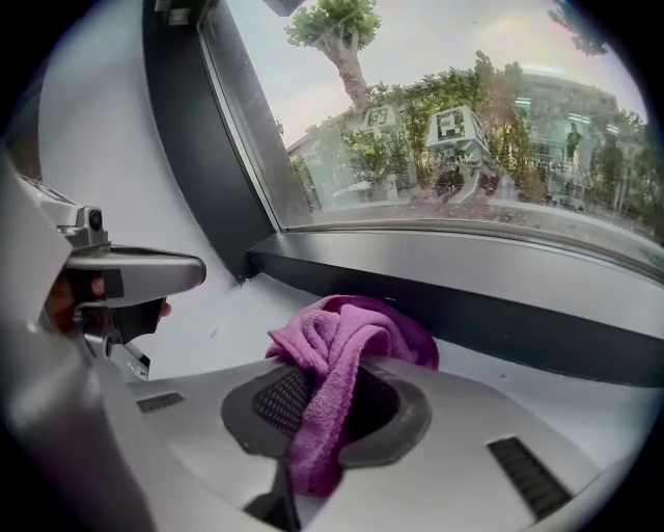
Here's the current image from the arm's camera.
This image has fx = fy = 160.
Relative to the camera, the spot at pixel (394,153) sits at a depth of 5.5 inches.
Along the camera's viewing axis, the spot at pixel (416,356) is 4.1 inches out.
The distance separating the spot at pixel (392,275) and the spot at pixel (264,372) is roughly 3.6 inches.
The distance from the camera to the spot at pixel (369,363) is 3.0 inches.
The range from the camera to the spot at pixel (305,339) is 3.4 inches.
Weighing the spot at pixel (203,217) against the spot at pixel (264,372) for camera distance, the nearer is the spot at pixel (264,372).
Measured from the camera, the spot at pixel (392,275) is 3.8 inches away.
